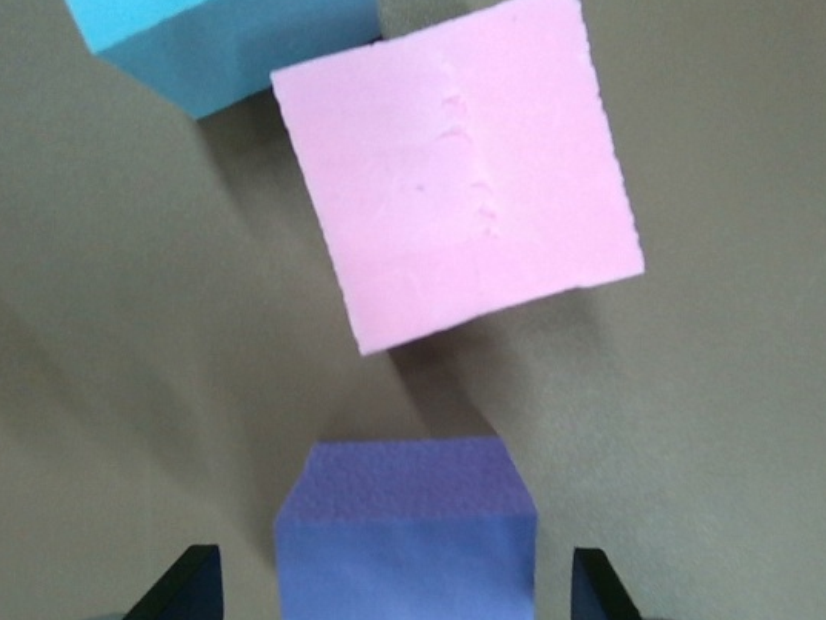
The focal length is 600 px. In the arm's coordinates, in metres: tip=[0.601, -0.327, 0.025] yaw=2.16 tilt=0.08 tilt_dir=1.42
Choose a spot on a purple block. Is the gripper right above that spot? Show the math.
Purple block: pixel (406, 582)
Spot straight below the gripper: (396, 581)
Offset right in the picture ≈ 0.003 m
Offset up in the picture ≈ 0.016 m
Picture right, in the arm's axes = (cos(yaw), sin(yaw)) = (cos(2.16), sin(2.16)) = (-0.556, 0.831)
Picture up, in the arm's axes = (-sin(yaw), cos(yaw)) = (-0.831, -0.556)
Move = offset right × picture right + offset up × picture up = 0.003 × (-0.556, 0.831) + 0.016 × (-0.831, -0.556) = (-0.015, -0.006) m
Target = tip + move = (0.601, -0.327) + (-0.015, -0.006) = (0.586, -0.333) m
Distance to move = √((-0.015)² + (-0.006)²) = 0.016 m
Lined up (within 0.02 m)? 0.016 < 0.02, so yes
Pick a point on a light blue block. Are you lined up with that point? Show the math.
Light blue block: pixel (216, 33)
Spot straight below the gripper: (396, 581)
Offset right in the picture ≈ -0.035 m
Offset up in the picture ≈ 0.136 m
Picture right, in the arm's axes = (cos(yaw), sin(yaw)) = (cos(2.16), sin(2.16)) = (-0.556, 0.831)
Picture up, in the arm's axes = (-sin(yaw), cos(yaw)) = (-0.831, -0.556)
Move = offset right × picture right + offset up × picture up = -0.035 × (-0.556, 0.831) + 0.136 × (-0.831, -0.556) = (-0.094, -0.105) m
Target = tip + move = (0.601, -0.327) + (-0.094, -0.105) = (0.507, -0.432) m
Distance to move = √((-0.094)² + (-0.105)²) = 0.141 m
Lined up (within 0.02 m)? 0.141 ≥ 0.02, so no
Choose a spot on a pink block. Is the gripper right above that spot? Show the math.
Pink block: pixel (460, 182)
Spot straight below the gripper: (396, 581)
Offset right in the picture ≈ 0.016 m
Offset up in the picture ≈ 0.102 m
Picture right, in the arm's axes = (cos(yaw), sin(yaw)) = (cos(2.16), sin(2.16)) = (-0.556, 0.831)
Picture up, in the arm's axes = (-sin(yaw), cos(yaw)) = (-0.831, -0.556)
Move = offset right × picture right + offset up × picture up = 0.016 × (-0.556, 0.831) + 0.102 × (-0.831, -0.556) = (-0.094, -0.043) m
Target = tip + move = (0.601, -0.327) + (-0.094, -0.043) = (0.507, -0.370) m
Distance to move = √((-0.094)² + (-0.043)²) = 0.103 m
Lined up (within 0.02 m)? 0.103 ≥ 0.02, so no
